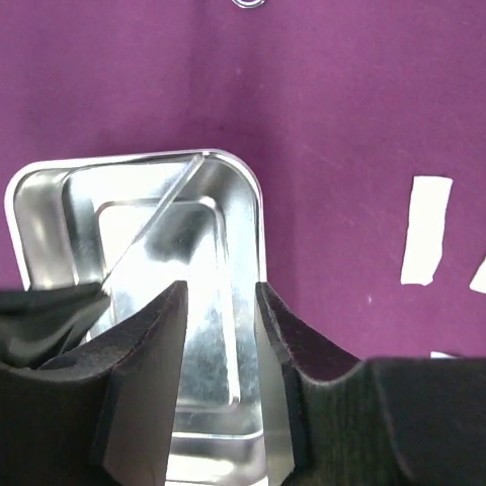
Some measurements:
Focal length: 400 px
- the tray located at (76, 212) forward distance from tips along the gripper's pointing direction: 0.12 m
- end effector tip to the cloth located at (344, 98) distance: 0.15 m
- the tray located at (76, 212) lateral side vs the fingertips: left
